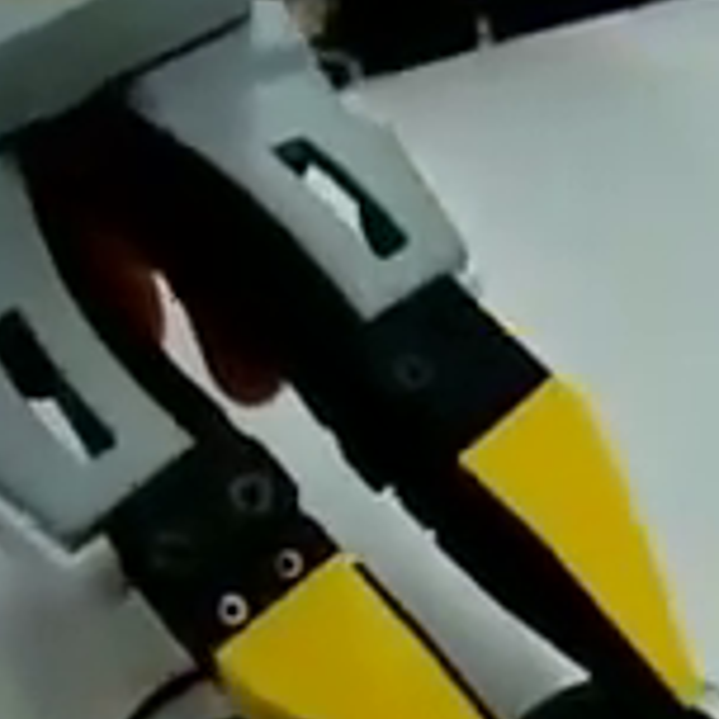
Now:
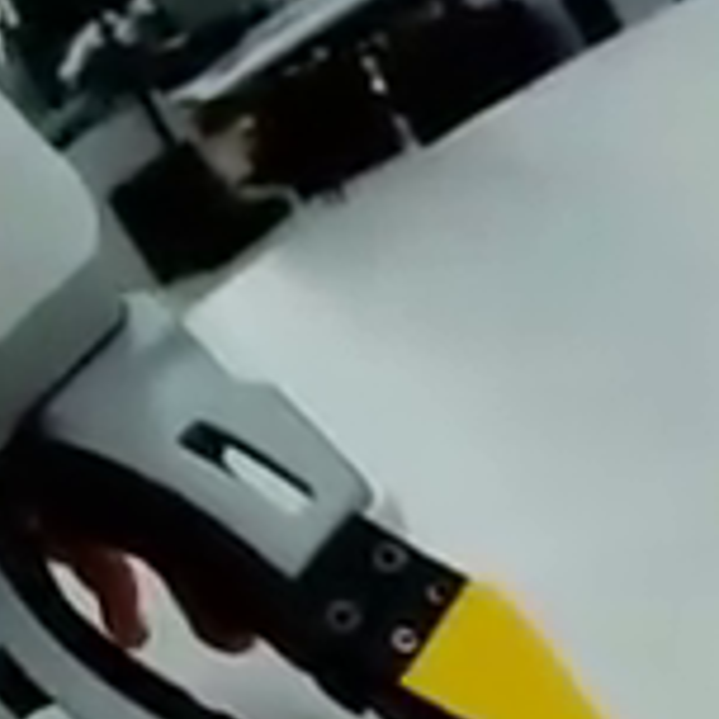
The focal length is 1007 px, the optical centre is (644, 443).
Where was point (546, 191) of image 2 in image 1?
[643, 103]
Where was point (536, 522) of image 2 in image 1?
hidden
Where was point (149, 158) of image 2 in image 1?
out of view
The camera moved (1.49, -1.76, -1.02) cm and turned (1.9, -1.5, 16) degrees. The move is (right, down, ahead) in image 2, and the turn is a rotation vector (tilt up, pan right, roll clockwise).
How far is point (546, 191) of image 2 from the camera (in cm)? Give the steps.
In image 1: (643, 103)
Lens distortion: too large to triangulate
Depth: about 42.9 cm
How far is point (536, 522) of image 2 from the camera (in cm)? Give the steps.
In image 1: hidden, so can't triangulate
Depth: about 24.8 cm
